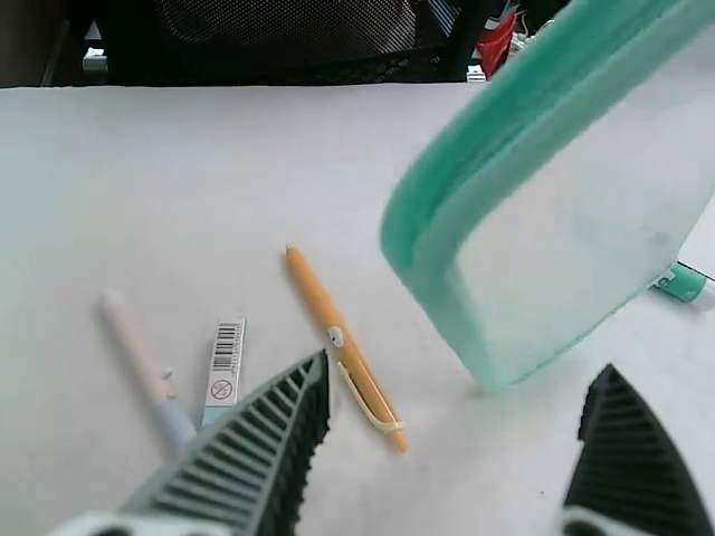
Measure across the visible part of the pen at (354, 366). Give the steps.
Actual size ≈ 13.4 cm
Edges: (286, 246), (401, 450)
Apparent size = √((401 - 286)² + (450 - 246)²) = 234 px
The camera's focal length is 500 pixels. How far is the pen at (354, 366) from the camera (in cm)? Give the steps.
Distance from the camera = focal length × actual size / apparent size = 500 × 13.4 / 234 = 28.6 cm
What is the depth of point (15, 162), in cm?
34.4
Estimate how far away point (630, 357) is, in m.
0.273
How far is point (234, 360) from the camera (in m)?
0.260
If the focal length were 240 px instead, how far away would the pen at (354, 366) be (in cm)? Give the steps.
Distance from the camera = focal length × actual size / apparent size = 240 × 13.4 / 234 = 13.7 cm
